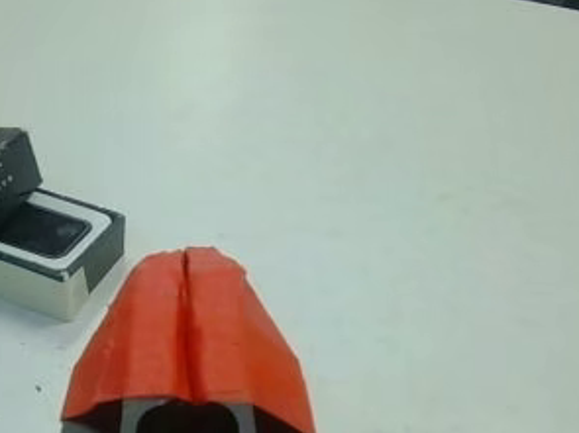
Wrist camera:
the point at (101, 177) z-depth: 29 cm
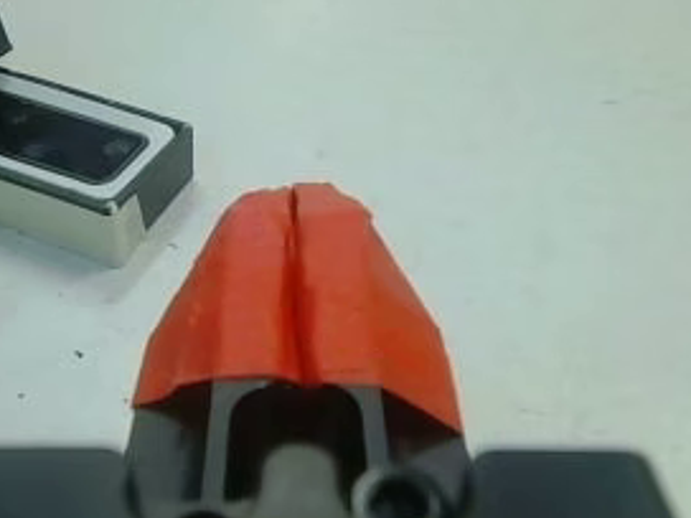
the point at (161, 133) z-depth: 23 cm
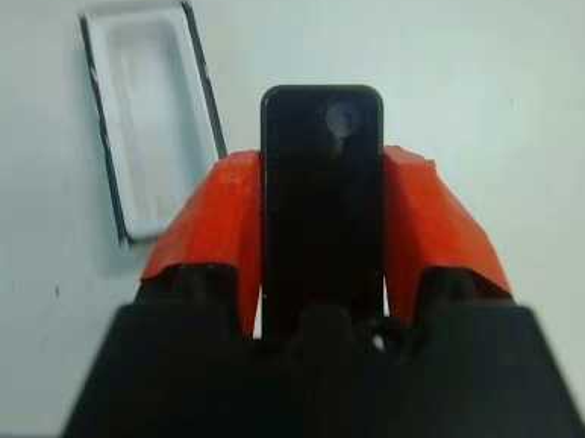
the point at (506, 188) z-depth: 23 cm
